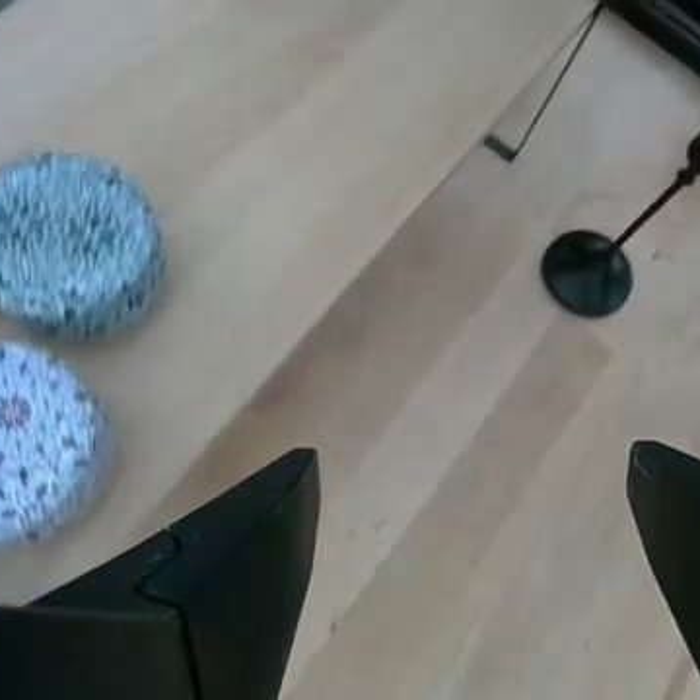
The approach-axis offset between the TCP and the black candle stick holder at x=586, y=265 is 35.3 centimetres.
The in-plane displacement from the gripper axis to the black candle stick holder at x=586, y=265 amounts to 11.4 centimetres right and 3.7 centimetres down.
